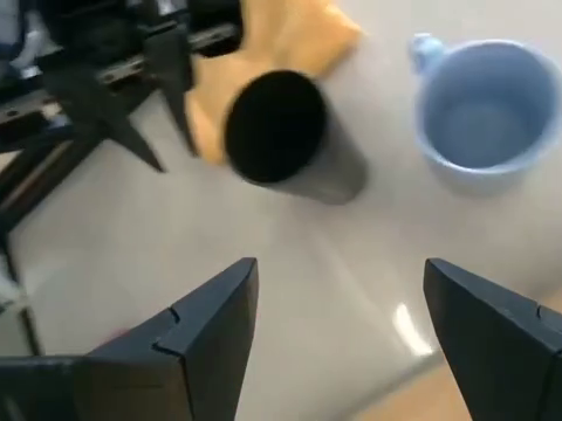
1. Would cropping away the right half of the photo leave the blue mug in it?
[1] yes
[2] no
[2]
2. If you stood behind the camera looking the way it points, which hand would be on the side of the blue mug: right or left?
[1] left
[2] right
[2]
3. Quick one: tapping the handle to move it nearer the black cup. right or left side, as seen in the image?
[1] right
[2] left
[1]
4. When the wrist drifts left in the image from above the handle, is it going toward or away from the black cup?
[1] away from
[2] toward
[2]
